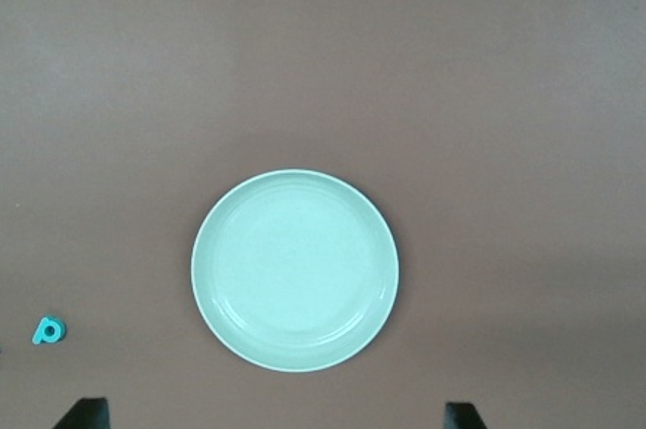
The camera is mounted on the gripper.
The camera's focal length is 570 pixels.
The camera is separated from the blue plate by 22.1 in.
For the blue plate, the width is 7.8 in.
